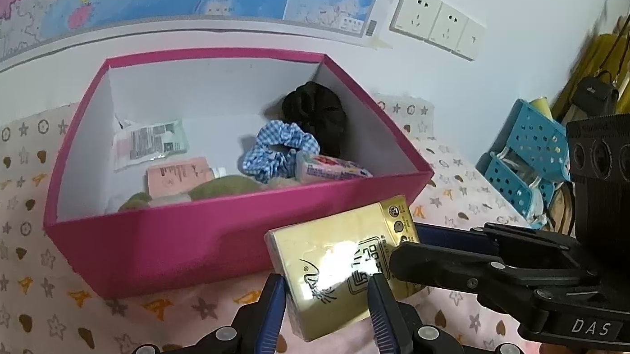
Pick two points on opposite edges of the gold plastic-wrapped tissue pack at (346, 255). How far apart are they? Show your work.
Physical size ≈ 5.1 cm
Opposite edges: (334, 215), (365, 318)
Apparent size = √((365 − 334)² + (318 − 215)²) = 108 px
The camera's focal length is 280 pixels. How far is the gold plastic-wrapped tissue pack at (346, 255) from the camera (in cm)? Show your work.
Distance from the camera = focal length × physical size ÷ apparent size = 280 × 5.1 ÷ 108 = 13.2 cm
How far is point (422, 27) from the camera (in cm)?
38.2
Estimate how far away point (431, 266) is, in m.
0.114
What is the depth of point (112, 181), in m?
0.232
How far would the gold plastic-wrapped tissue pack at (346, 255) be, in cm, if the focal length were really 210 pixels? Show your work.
Distance from the camera = focal length × physical size ÷ apparent size = 210 × 5.1 ÷ 108 = 9.9 cm
